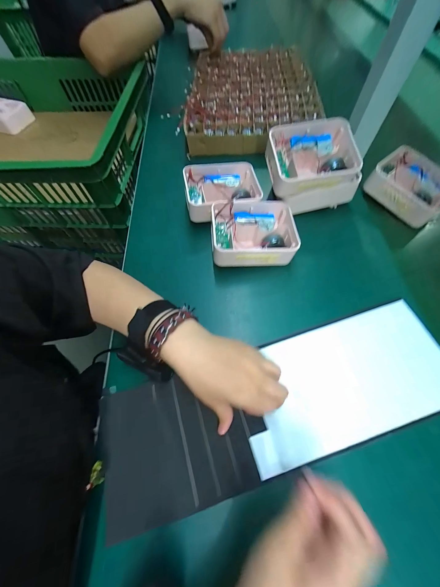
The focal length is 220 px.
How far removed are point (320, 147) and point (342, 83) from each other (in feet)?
3.52

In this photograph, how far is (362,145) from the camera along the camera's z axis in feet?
1.25

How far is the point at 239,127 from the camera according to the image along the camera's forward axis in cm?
44.4

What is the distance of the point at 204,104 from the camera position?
1.596 ft

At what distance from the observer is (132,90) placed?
1.620 feet

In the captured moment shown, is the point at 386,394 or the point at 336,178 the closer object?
the point at 386,394

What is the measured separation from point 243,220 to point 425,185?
1.013 feet

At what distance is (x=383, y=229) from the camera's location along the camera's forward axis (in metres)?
0.39

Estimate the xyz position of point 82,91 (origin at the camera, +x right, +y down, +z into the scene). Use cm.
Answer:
(-42.8, -62.9, 68.8)

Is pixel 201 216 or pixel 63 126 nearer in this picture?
pixel 201 216

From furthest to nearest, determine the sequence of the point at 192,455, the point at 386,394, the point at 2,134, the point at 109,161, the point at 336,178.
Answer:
the point at 2,134, the point at 109,161, the point at 336,178, the point at 386,394, the point at 192,455

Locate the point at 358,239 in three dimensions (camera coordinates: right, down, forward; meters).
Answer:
(0.245, -0.096, 0.389)

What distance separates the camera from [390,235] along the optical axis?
0.39 m

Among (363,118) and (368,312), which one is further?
(363,118)

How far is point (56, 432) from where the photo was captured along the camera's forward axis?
0.665 feet

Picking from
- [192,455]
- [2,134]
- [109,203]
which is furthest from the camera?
[2,134]

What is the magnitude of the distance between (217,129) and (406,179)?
0.37 metres

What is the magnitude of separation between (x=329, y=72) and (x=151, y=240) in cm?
113.5

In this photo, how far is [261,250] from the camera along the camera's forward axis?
0.31 meters

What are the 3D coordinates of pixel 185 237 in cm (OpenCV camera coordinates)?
(-9.1, -14.7, 58.5)

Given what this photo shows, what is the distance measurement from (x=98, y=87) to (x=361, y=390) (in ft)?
3.36

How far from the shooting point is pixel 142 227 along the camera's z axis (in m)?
0.56

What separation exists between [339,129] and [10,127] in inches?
34.97
